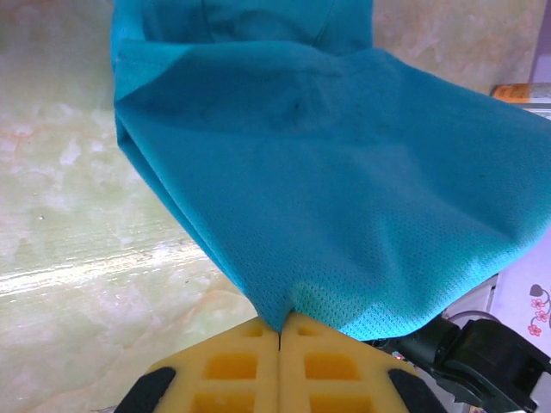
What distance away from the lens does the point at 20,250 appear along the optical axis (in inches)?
7.31

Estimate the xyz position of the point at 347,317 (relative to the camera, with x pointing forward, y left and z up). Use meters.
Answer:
(0.102, -0.022, -0.033)

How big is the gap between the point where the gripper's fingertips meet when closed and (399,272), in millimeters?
49

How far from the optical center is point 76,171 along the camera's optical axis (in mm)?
193

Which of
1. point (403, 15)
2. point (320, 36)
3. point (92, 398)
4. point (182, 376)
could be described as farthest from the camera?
point (403, 15)

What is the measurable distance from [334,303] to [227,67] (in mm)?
148

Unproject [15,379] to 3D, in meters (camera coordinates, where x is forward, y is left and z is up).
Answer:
(0.199, 0.154, -0.103)

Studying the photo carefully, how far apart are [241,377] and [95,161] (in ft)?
0.562

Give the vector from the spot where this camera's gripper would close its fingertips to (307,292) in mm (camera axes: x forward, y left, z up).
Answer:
(3, -8, 4)

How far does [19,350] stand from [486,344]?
1.342 ft

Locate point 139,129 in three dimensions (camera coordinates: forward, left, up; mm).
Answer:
(166, 67, 38)

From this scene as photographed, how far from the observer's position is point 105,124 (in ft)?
0.642

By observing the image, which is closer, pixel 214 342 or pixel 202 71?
pixel 214 342

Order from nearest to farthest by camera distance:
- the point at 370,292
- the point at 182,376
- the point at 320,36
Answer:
the point at 182,376, the point at 370,292, the point at 320,36

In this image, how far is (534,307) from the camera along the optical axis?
1.980 ft

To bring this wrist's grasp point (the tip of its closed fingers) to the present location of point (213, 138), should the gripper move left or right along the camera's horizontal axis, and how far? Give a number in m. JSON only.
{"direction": "left", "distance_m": 0.034}

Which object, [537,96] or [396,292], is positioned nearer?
[396,292]

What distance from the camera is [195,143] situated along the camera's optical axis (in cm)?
17.0

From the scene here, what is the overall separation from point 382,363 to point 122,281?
201 mm

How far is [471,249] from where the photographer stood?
0.428 feet

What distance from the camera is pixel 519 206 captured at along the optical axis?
5.95 inches

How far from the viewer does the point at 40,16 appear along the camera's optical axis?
0.168 m

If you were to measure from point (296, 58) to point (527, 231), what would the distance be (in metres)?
0.150

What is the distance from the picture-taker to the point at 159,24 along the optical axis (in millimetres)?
198

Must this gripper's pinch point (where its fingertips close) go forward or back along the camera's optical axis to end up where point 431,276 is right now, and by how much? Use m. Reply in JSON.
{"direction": "forward", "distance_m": 0.026}

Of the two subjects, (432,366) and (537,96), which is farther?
(537,96)

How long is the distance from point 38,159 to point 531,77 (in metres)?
0.670
